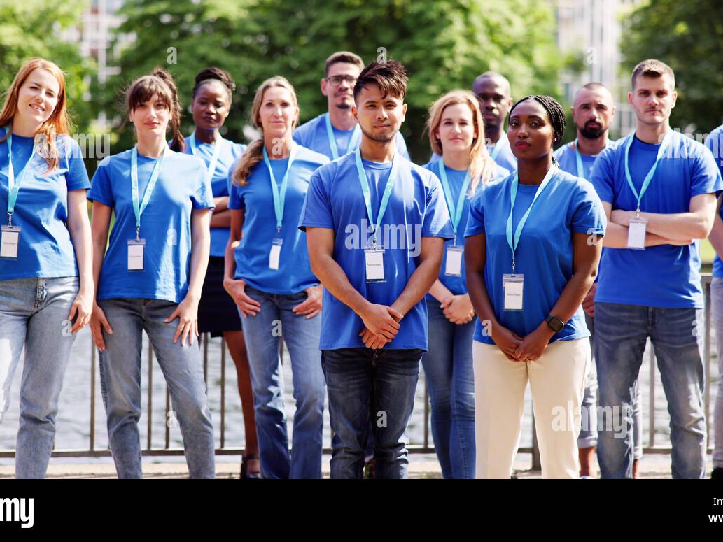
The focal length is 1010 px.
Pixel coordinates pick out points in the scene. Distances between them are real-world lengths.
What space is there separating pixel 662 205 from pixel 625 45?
42.8 meters

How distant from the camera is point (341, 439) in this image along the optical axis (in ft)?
16.9

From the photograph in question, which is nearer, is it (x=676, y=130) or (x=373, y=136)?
(x=373, y=136)

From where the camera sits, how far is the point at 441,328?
19.4 ft

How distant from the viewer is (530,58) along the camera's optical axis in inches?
1603

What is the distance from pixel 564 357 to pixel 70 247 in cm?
269

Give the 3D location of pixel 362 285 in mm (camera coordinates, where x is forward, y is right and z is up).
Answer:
(5110, 4, -74)

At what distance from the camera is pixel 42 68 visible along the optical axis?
5.51 metres

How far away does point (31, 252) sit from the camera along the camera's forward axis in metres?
5.32

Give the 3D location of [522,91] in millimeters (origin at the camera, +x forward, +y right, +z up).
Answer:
(38472, 6151, 6873)

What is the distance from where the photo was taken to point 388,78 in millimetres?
5123

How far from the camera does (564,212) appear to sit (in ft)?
16.5

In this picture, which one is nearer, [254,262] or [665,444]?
[254,262]

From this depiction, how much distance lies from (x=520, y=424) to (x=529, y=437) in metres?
3.95

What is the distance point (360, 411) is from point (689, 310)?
1.96 m

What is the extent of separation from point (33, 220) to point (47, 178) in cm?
24

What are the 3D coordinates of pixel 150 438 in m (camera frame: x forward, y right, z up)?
(7.19, -1.50, -1.19)

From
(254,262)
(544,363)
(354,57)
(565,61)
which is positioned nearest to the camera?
(544,363)

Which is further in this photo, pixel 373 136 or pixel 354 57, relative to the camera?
pixel 354 57

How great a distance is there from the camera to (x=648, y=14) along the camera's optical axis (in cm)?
4244

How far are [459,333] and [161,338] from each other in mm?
1714

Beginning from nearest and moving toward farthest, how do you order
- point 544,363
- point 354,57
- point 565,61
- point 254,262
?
point 544,363
point 254,262
point 354,57
point 565,61
